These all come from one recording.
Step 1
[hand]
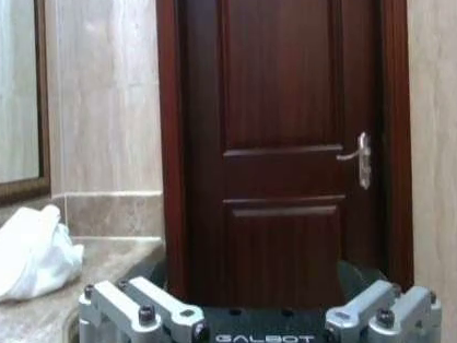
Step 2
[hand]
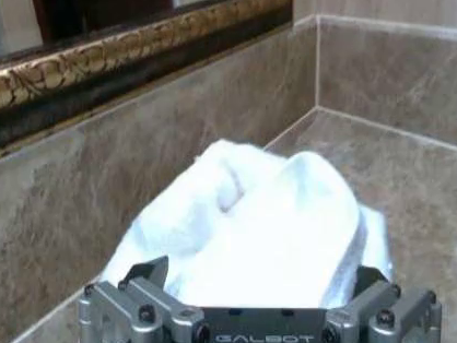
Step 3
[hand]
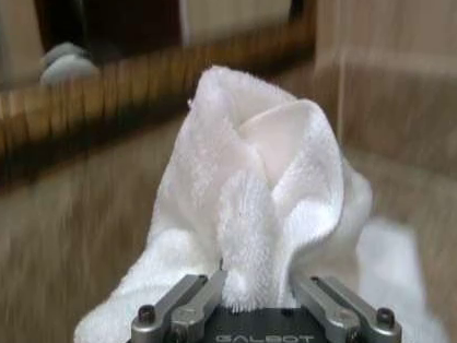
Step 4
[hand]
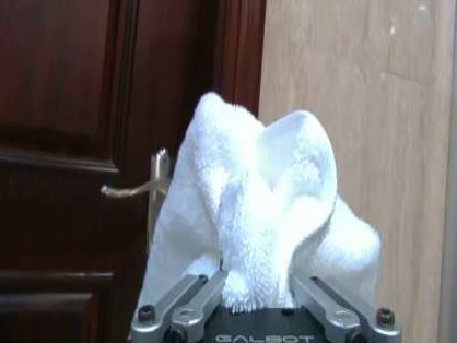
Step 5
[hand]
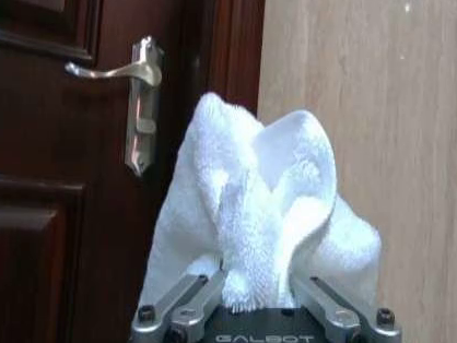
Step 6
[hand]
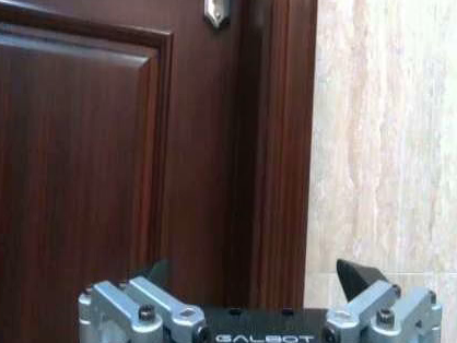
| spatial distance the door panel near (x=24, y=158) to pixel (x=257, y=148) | 0.3 m |
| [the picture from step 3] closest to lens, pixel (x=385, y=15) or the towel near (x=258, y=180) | the towel near (x=258, y=180) |
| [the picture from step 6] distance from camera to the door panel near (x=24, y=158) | 0.5 m |
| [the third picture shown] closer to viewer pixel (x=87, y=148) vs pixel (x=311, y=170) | pixel (x=311, y=170) |
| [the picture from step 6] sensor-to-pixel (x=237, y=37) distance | 0.6 m |
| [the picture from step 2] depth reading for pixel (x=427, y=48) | 0.5 m |
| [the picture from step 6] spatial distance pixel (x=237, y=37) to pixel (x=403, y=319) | 0.5 m |
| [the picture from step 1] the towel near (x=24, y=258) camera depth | 0.8 m |
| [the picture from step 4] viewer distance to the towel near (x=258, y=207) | 0.2 m |
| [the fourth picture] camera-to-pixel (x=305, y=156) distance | 0.2 m |
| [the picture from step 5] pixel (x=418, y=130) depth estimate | 0.6 m |
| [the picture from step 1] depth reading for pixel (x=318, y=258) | 1.3 m |
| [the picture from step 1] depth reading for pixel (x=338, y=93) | 1.3 m |
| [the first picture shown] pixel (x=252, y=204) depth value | 1.3 m |
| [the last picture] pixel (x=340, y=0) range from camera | 0.5 m |
